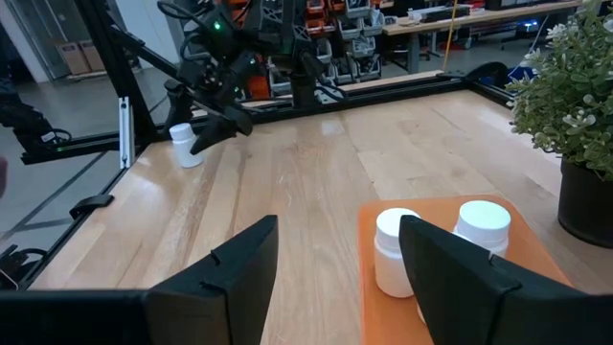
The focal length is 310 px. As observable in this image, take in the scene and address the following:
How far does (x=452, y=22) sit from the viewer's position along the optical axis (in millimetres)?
2015

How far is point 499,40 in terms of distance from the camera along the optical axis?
3.762m

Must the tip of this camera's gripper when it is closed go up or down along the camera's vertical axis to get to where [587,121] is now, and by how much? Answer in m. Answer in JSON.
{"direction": "up", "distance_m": 0.055}

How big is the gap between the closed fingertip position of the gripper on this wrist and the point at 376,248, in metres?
0.157

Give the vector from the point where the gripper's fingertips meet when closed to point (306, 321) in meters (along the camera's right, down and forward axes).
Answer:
(-0.011, 0.106, 0.152)

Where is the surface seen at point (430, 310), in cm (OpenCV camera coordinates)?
(3.4, 3.7, 8.4)

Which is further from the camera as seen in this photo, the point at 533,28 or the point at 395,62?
the point at 533,28

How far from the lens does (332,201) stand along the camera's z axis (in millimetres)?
401

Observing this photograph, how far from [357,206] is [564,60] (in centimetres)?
23.8

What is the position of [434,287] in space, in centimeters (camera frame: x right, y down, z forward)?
(3.4, 3.0, 8.2)

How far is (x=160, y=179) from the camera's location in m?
0.522

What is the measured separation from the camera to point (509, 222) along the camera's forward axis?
22.8 centimetres

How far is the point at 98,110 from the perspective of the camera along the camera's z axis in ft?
11.479

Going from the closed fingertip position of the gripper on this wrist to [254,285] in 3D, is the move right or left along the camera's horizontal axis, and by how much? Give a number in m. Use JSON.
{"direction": "left", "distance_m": 0.024}

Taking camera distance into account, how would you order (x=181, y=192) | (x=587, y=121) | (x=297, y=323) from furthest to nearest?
(x=181, y=192)
(x=297, y=323)
(x=587, y=121)

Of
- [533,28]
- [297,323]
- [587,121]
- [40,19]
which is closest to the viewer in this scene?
[587,121]

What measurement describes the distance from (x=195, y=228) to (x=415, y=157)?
327 mm

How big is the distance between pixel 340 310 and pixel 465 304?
0.710 ft

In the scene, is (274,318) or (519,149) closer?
(274,318)

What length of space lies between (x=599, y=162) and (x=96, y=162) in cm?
323.1

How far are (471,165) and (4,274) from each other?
565 mm

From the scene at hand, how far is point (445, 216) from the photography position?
0.347 meters

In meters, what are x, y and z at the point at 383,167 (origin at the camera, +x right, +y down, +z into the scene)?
(0.111, -0.011, 0.454)

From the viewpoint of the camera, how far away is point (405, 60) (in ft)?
8.613

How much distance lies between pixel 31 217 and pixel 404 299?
264.2 cm

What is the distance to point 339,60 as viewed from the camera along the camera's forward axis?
2288 millimetres
